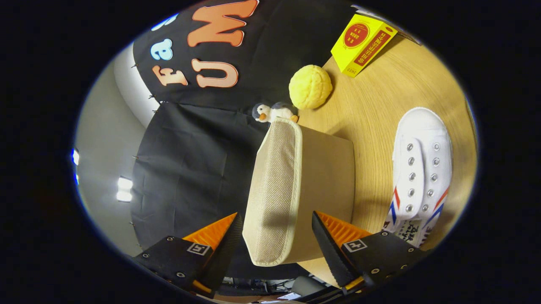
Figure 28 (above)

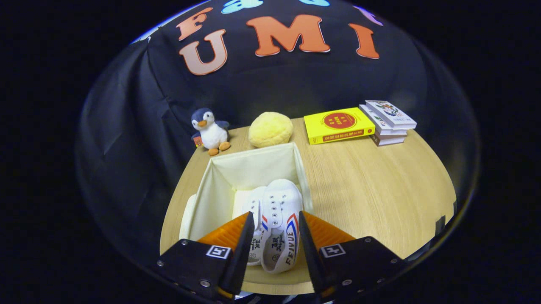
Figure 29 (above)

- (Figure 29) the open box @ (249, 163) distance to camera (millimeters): 306
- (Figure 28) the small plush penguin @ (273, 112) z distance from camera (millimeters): 597
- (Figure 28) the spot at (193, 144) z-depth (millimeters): 1004
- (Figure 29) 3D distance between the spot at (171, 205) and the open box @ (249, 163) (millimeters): 387
